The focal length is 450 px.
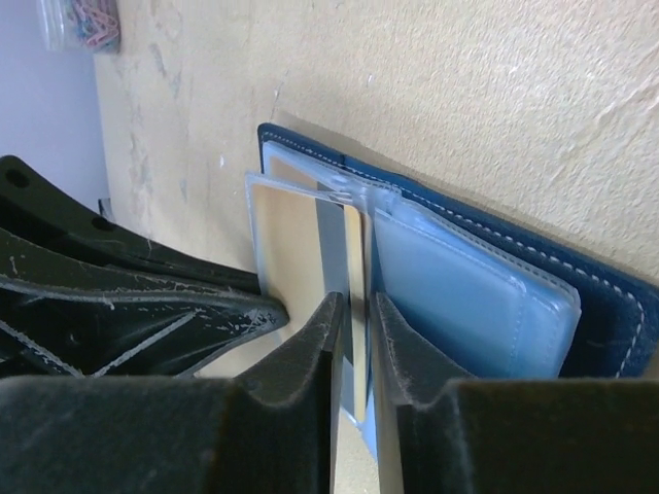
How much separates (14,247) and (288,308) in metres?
0.097

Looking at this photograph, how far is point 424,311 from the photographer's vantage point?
12.3 cm

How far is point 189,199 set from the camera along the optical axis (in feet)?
1.059

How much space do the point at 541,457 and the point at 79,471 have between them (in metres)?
0.032

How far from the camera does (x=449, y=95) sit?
0.379 ft

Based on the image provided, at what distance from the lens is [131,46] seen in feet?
1.281

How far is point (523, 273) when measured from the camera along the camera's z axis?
95 millimetres

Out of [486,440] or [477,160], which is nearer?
[486,440]

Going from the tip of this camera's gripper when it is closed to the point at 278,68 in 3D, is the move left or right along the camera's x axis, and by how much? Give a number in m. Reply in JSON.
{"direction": "left", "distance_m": 0.030}

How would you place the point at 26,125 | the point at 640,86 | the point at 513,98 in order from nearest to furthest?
the point at 640,86
the point at 513,98
the point at 26,125

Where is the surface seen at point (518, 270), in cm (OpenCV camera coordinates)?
(4.2, 0.5, 9.6)

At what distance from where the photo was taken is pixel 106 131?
56.4cm

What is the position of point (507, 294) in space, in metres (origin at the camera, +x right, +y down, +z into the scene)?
(0.039, 0.011, 0.096)

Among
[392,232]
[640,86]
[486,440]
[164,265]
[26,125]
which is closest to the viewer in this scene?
[486,440]

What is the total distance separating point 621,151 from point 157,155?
362 mm

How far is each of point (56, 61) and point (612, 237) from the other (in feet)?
2.189

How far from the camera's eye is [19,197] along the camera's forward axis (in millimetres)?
169

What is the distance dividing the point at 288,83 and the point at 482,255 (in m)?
0.117

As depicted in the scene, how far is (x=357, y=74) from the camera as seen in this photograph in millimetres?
145

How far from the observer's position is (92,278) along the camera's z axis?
165 millimetres

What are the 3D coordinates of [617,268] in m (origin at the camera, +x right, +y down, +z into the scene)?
(0.058, 0.004, 0.086)

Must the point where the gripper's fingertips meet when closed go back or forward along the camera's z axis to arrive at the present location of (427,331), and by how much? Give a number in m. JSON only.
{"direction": "back", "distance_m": 0.025}

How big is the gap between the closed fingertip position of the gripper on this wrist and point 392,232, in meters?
0.033

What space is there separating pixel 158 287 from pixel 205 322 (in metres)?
0.023

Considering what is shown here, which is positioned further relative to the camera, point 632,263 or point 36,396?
point 632,263

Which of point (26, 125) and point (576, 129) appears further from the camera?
point (26, 125)

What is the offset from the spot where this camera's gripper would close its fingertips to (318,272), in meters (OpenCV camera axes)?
(-0.012, -0.009, 0.008)
